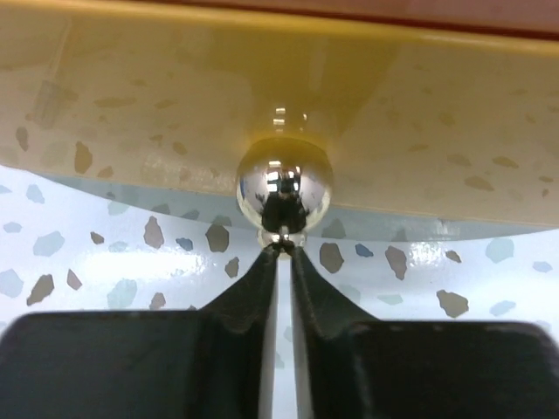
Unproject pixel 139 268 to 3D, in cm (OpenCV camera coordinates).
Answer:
(-9.0, 3.3, 20.9)

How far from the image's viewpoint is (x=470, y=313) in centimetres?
20.4

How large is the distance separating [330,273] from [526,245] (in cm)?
12.5

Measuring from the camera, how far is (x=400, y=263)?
0.21 m

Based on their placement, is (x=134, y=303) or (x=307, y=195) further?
(x=134, y=303)

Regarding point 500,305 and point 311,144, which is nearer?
point 311,144

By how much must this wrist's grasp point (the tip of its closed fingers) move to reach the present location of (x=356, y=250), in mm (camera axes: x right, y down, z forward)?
(45, 4, 63)

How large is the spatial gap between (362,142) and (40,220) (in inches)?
8.45

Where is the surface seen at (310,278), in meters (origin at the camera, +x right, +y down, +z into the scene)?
(0.008, 0.020, 0.109)

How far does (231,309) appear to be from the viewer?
83 mm

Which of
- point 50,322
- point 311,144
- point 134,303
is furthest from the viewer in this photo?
point 134,303

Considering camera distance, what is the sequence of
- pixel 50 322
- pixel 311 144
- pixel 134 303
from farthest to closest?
pixel 134 303, pixel 311 144, pixel 50 322

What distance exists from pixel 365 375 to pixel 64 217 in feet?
0.78

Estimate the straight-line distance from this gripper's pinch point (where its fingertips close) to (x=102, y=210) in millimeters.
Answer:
136

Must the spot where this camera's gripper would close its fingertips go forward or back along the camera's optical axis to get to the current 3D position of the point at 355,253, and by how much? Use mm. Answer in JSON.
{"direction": "forward", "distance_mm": 63}

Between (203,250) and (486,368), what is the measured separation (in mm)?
195

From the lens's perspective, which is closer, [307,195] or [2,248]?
[307,195]

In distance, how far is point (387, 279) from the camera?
0.21 metres

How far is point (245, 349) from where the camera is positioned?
1.82 inches

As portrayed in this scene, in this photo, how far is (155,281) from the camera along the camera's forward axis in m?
0.21

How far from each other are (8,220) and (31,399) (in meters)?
0.24

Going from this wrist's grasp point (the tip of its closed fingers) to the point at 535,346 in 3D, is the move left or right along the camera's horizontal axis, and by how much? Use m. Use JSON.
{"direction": "right", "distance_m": 0.025}

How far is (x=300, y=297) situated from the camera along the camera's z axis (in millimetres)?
93

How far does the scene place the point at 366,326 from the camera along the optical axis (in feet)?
0.11

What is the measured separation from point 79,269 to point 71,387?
21.0 centimetres

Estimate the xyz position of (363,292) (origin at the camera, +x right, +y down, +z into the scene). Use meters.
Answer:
(0.047, 0.047, 0.207)

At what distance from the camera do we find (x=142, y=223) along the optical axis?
8.51 inches
